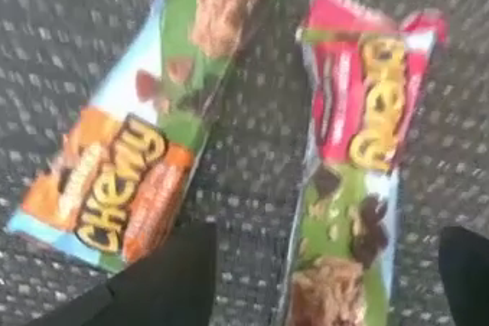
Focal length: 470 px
To center the orange-ended bar at 137,160 on the tool axis, the gripper moves 4.7 cm left and 2.0 cm up.
The distance separating the pink-topped bar at 346,261 from the fingertips is 0.5 cm.
The along-axis distance from the fingertips to the orange-ended bar at 137,160 works out to 0.9 cm.
